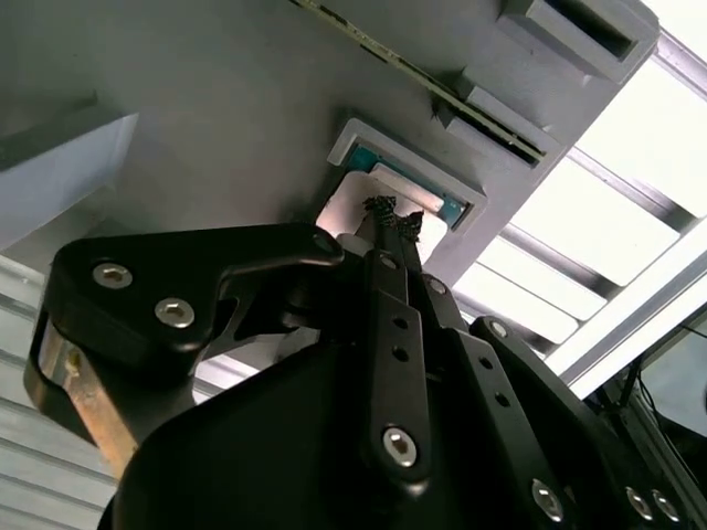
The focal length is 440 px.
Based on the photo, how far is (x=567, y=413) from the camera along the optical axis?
0.096 m

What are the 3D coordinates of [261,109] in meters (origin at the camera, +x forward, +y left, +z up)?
(0.156, 0.032, 0.055)

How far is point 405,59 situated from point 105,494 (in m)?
0.333

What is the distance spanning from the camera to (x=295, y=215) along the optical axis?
17.6 centimetres

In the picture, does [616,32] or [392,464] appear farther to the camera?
[616,32]

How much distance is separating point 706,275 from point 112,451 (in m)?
0.228

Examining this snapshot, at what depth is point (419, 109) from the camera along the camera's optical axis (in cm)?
15.3

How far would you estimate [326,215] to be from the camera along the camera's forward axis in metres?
0.160

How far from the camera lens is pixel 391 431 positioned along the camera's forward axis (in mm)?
66

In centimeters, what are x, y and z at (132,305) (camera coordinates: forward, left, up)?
(7.2, 3.6, -0.7)

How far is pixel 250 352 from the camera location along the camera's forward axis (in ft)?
0.711

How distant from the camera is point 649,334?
0.207m

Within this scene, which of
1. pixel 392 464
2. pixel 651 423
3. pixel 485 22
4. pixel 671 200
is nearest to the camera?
pixel 392 464

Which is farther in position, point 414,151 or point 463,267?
point 463,267

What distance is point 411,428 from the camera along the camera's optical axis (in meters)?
0.067

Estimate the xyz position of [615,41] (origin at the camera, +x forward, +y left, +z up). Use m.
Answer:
(0.121, -0.074, 0.062)

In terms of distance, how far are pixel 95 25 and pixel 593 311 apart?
0.754 ft

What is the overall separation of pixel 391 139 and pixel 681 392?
141.4cm

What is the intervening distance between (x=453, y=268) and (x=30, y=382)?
0.147 meters

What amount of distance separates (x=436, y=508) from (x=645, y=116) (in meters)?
0.159

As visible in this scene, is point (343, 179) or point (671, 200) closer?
point (343, 179)

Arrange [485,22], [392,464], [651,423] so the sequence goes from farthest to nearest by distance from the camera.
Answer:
[651,423] → [485,22] → [392,464]

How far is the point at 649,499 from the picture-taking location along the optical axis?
0.259ft
